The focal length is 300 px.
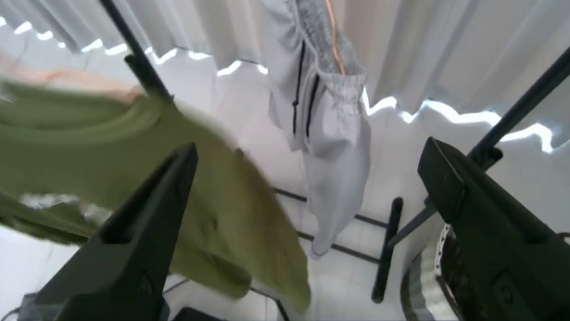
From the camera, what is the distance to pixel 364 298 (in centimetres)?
108.3

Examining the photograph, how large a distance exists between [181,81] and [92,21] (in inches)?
22.64

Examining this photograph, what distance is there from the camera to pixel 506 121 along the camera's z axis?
444 millimetres

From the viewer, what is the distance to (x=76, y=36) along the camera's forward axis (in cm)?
171.1

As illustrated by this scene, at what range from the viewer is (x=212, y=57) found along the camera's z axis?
5.333 feet

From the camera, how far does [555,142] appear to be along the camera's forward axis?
129.2 cm

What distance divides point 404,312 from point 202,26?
4.657 ft

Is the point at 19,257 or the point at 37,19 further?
the point at 37,19

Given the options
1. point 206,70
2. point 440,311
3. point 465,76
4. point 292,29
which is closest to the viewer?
point 292,29

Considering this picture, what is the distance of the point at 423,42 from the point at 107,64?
5.384 ft

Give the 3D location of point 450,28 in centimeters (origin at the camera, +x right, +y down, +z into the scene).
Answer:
(56.3, -44.8, 100.1)

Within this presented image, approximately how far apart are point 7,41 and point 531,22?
2676 mm

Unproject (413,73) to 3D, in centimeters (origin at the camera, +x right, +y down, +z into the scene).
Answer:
(52.6, -35.4, 121.2)

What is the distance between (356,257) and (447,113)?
0.78 m

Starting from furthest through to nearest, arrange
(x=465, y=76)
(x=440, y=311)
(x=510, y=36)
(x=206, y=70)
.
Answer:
(x=206, y=70) → (x=465, y=76) → (x=510, y=36) → (x=440, y=311)

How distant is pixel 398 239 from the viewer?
3.272ft

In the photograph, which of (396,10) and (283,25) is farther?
(396,10)

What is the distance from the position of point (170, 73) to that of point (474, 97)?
149.5 cm

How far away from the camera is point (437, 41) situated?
3.444 feet

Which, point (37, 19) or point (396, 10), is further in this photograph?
point (37, 19)

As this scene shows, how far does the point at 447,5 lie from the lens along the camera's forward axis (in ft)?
3.07

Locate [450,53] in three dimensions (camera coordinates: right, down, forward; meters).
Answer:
(0.621, -0.401, 1.106)

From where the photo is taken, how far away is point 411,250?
1119 mm
